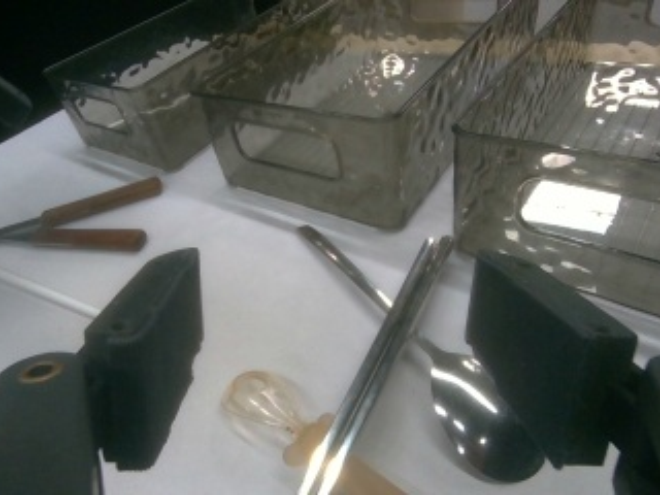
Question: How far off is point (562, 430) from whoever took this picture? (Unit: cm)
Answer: 7.5 centimetres

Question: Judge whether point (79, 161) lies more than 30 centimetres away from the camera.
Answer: yes

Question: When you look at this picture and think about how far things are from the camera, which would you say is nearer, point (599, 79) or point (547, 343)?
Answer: point (547, 343)

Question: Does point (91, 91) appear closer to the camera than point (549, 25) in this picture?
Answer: no

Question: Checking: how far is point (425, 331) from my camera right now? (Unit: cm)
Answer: 22.2 centimetres

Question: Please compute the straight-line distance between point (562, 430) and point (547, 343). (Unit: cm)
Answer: 1.4 centimetres

